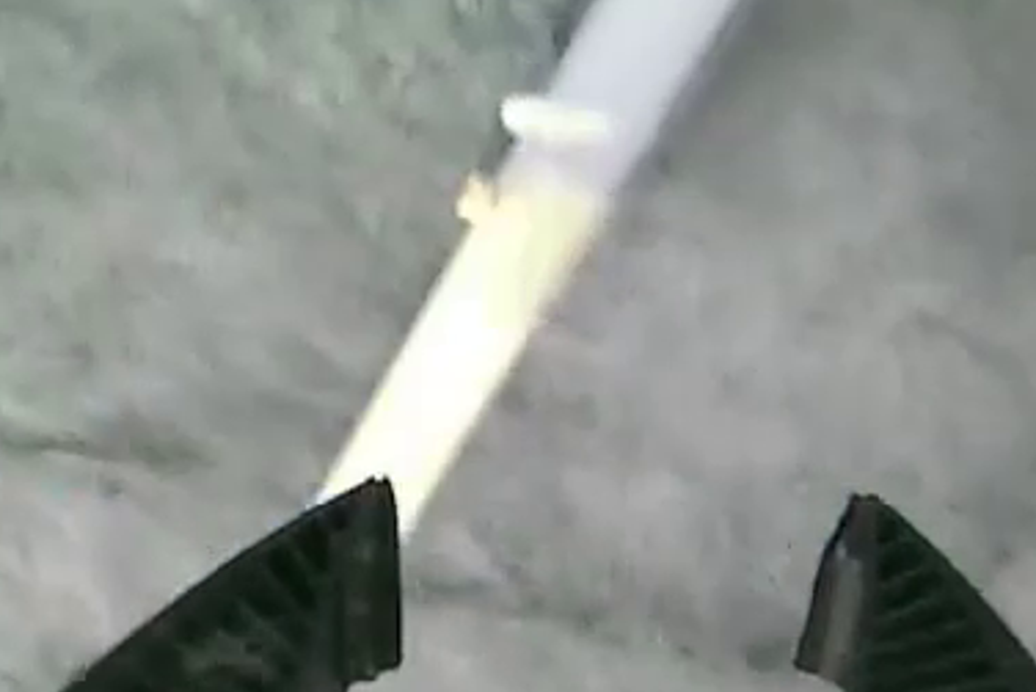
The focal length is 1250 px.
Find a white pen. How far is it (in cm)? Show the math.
Pixel: (662, 28)
Edges: (568, 45), (671, 109)
Size in the image = √((671 − 568)² + (109 − 45)²) = 121 px
True size ≈ 1.4 cm
Distance from the camera = focal length × true size ÷ size in the image = 1250 × 1.4 ÷ 121 = 14.5 cm
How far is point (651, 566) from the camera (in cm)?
17.5
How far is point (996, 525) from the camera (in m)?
0.169
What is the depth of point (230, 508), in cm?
17.3
